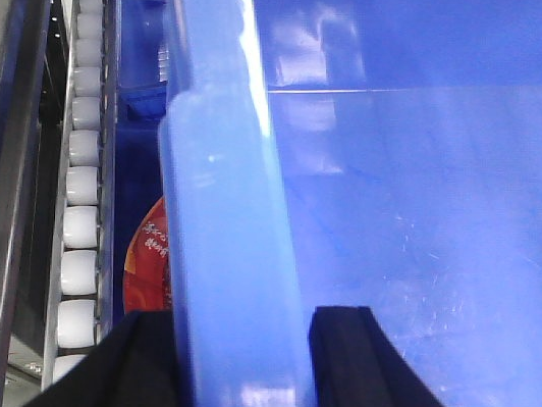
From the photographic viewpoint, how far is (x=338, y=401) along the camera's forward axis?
77mm

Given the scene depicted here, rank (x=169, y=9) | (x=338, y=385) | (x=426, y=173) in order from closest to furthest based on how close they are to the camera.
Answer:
(x=338, y=385)
(x=169, y=9)
(x=426, y=173)

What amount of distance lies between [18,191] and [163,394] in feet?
1.140

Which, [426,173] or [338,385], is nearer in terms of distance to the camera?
[338,385]

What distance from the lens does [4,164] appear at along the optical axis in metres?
0.381

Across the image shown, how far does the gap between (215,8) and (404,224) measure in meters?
0.227

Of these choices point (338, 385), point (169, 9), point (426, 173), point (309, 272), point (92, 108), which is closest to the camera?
point (338, 385)

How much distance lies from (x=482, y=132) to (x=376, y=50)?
9.1cm

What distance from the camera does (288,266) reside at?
8.2cm

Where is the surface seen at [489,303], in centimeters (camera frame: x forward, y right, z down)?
(29.3, 12.2, 5.6)

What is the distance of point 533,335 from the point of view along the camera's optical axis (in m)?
0.292

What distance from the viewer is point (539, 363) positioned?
0.944 feet

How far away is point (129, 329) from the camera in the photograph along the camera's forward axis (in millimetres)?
95

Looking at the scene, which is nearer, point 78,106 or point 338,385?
point 338,385

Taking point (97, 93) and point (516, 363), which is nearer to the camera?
point (516, 363)

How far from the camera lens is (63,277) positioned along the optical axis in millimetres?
351

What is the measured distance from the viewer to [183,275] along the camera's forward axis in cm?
8.1

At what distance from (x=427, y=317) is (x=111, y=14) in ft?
1.245

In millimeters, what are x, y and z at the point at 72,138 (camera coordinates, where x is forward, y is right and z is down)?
(413, -166, -55)

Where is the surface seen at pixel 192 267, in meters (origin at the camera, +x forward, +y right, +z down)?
(0.080, -0.013, 0.010)

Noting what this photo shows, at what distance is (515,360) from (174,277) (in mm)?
262

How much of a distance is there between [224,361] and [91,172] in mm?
344

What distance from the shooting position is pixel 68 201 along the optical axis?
1.241 ft
